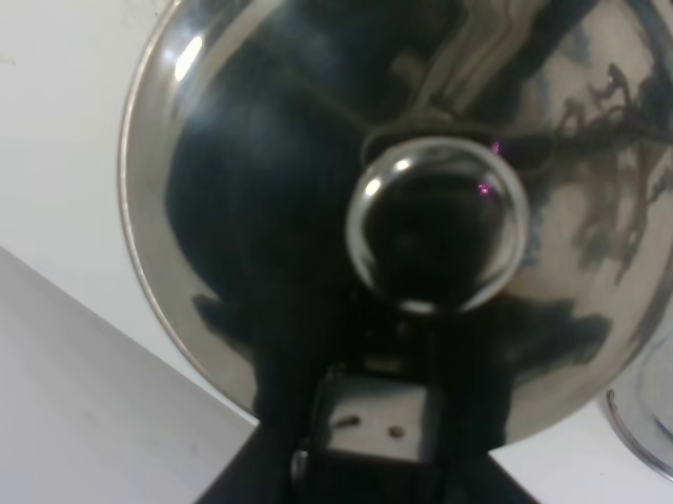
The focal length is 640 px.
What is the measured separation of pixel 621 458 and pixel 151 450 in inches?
9.80

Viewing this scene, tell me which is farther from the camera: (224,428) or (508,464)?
(224,428)

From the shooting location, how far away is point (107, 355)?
38.8 cm

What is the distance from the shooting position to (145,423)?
14.76 inches

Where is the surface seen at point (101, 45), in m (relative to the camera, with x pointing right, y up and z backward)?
(-0.095, 0.083, -0.252)

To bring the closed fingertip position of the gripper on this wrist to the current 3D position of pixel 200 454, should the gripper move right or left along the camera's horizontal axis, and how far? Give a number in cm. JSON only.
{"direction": "left", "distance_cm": 8.6}

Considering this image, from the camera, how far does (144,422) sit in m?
0.38

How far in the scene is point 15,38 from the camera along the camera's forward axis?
10.71 inches

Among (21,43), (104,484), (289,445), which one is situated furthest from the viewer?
(104,484)

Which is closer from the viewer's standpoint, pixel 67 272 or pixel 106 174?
pixel 106 174

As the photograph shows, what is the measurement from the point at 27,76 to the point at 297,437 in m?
0.25

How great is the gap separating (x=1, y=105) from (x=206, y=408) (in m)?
0.20

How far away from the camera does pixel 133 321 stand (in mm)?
366

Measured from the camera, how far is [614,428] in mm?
247

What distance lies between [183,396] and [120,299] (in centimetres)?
7.3

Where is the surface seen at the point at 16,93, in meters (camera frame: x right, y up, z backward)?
(-0.149, 0.074, -0.293)

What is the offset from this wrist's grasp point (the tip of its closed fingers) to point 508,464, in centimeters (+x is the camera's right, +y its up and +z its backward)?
(7.1, -6.3, -16.4)

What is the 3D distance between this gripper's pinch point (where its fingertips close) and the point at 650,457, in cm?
17.5

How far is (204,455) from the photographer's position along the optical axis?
1.227ft

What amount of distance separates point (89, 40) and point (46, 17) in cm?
2.1

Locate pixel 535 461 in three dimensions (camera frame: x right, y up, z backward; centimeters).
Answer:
(8.4, -8.9, -27.9)

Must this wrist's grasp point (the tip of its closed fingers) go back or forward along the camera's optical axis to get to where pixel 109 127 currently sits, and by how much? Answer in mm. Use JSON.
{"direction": "forward", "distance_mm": 155}

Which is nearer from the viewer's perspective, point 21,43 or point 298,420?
point 298,420

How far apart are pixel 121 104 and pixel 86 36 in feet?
0.09

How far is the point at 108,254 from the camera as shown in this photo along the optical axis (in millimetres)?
337

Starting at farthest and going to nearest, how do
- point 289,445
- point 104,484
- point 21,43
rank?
point 104,484, point 21,43, point 289,445

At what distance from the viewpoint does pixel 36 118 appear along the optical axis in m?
0.30
